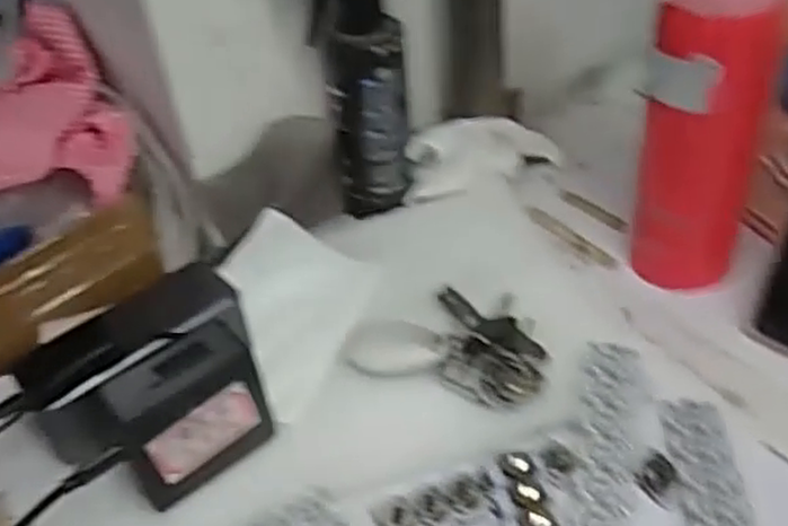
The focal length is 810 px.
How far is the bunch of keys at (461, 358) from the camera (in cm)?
48.5
